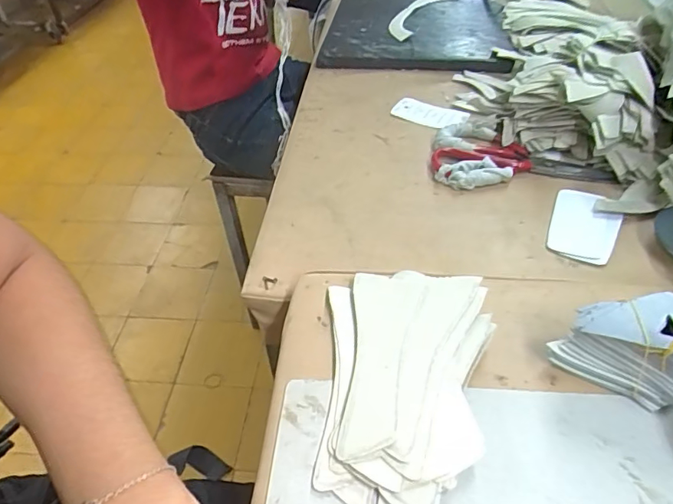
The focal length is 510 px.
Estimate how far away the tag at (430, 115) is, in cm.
70.8
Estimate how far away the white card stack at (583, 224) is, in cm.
53.6
